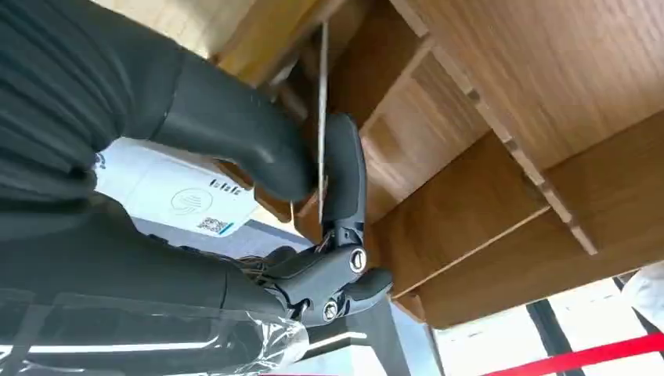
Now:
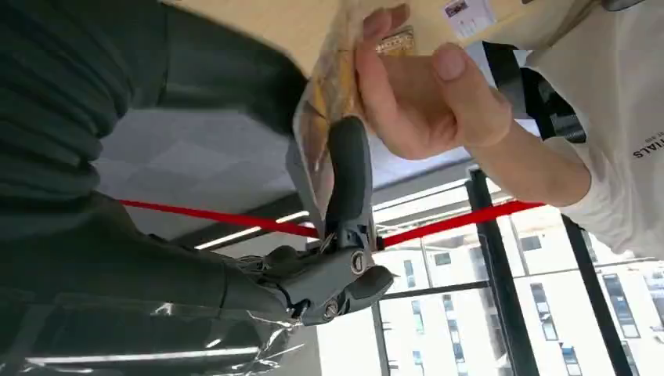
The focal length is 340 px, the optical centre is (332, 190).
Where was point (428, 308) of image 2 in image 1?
out of view
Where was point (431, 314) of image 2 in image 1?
out of view
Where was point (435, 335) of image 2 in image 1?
out of view
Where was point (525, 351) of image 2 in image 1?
out of view
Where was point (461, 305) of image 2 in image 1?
out of view
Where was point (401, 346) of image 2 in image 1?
out of view
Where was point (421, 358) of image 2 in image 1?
out of view
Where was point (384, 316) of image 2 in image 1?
out of view
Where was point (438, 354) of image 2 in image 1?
out of view
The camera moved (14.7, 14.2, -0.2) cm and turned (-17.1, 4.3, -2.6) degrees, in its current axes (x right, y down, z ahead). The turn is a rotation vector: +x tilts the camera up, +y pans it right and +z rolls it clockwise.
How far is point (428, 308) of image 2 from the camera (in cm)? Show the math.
Same point in image 1: out of view, so can't triangulate
Estimated depth ≈ 352.5 cm
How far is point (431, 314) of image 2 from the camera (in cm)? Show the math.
Same point in image 1: out of view, so can't triangulate
Estimated depth ≈ 347.9 cm
